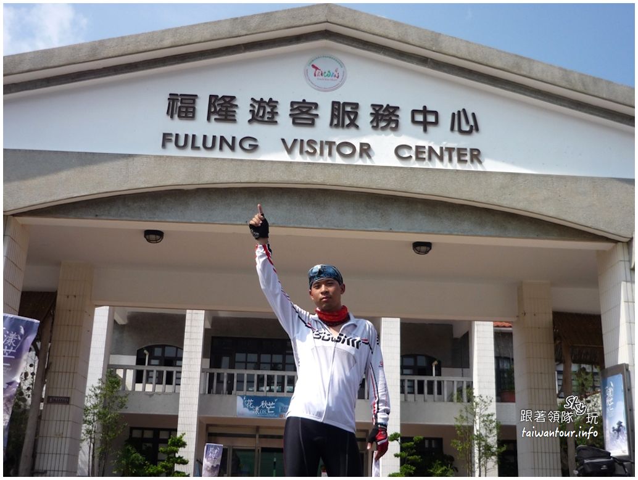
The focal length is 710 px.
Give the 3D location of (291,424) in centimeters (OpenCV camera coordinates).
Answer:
(-13, 87, 336)

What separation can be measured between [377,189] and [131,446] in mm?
13489

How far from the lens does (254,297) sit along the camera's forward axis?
10.0 meters

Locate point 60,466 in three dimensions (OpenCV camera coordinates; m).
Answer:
(-3.28, 2.87, 9.04)

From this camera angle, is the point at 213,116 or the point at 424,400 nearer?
the point at 213,116

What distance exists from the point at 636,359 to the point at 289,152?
12.9 ft

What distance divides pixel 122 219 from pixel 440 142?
335 centimetres

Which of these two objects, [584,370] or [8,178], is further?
[584,370]

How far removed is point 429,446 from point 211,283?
44.0 ft

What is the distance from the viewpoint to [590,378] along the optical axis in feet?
59.4

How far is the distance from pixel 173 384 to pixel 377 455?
1702 centimetres

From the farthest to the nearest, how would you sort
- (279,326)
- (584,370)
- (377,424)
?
(279,326) → (584,370) → (377,424)

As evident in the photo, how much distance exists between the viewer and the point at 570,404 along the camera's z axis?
30.9ft

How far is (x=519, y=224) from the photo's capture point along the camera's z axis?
24.2 feet

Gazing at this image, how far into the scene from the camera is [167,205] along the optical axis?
23.7 feet

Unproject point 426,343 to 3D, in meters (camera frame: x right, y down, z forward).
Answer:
(3.41, 3.28, 22.56)

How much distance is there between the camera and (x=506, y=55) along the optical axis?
745 centimetres

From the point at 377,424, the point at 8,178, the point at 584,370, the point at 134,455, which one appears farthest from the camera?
the point at 584,370

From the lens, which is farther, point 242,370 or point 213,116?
point 242,370

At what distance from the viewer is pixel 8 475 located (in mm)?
9273

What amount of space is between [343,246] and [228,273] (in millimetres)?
2049

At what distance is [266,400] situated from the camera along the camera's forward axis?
18.5m

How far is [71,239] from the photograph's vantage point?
29.0 feet
